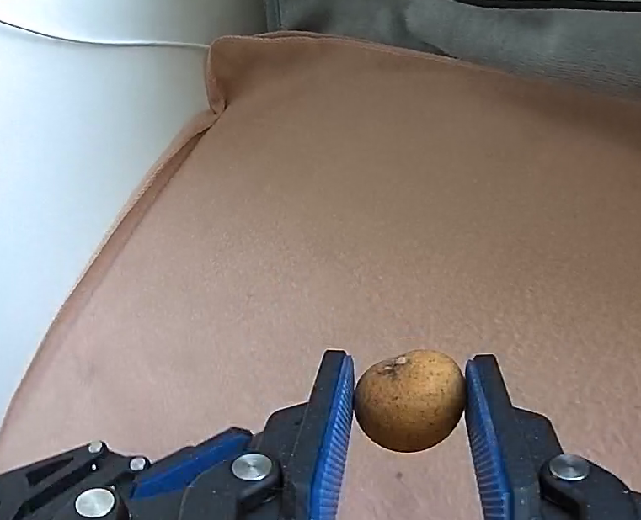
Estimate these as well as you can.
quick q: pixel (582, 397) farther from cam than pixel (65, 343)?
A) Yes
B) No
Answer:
B
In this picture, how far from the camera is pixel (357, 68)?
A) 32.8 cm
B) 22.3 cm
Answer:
A
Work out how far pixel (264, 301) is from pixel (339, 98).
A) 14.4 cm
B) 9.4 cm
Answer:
A
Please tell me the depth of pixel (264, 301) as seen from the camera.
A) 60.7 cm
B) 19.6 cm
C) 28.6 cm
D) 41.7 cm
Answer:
C
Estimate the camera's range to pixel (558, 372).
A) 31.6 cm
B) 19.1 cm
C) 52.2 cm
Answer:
B
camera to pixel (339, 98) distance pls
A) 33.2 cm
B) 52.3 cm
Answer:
A
